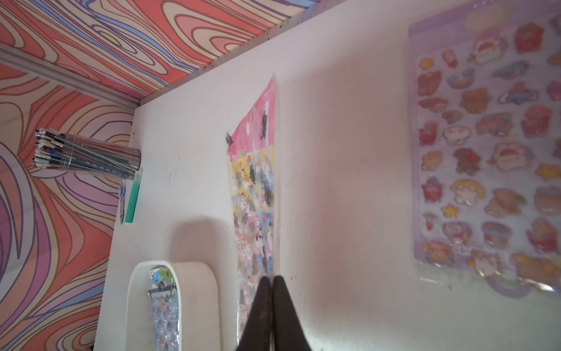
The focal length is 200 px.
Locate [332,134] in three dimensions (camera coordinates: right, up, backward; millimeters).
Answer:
(68, 42, -218)

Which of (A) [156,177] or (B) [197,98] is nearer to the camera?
(B) [197,98]

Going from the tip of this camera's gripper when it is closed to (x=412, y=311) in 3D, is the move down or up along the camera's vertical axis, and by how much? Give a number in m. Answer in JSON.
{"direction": "down", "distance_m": 0.049}

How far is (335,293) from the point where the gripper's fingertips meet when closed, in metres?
0.125

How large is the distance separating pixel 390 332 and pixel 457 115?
0.564ft

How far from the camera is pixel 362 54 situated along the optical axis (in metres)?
0.213

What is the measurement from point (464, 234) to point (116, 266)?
709mm

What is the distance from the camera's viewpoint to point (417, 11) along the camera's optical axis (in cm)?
18.6

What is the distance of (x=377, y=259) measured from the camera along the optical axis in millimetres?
173

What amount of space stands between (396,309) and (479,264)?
66 mm

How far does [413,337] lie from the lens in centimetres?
15.1

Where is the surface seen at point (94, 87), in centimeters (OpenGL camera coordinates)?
(-52.1, 23.9, -57.7)

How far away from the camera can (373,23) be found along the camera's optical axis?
8.31 inches

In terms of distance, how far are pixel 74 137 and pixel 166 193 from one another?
10.01 inches

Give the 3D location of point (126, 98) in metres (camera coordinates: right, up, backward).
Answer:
(-0.469, 0.232, -0.636)

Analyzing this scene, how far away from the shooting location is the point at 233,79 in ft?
1.140

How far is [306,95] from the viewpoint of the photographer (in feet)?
0.816

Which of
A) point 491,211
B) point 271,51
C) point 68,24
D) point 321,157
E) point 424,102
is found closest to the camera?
point 491,211

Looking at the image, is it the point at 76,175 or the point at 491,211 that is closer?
the point at 491,211

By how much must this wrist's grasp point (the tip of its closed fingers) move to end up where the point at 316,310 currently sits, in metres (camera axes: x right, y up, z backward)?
(0.045, -0.076, -0.103)

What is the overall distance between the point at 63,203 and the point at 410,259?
2.628 feet

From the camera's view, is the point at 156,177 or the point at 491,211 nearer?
the point at 491,211

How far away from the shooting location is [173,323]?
0.273 m

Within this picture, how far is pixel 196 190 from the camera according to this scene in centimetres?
36.0

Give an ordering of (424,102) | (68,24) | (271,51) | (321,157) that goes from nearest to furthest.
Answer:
(424,102) < (321,157) < (271,51) < (68,24)

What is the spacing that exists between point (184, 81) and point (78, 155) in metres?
0.286

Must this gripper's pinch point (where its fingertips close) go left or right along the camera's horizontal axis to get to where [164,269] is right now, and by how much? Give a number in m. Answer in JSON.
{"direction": "left", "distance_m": 0.168}
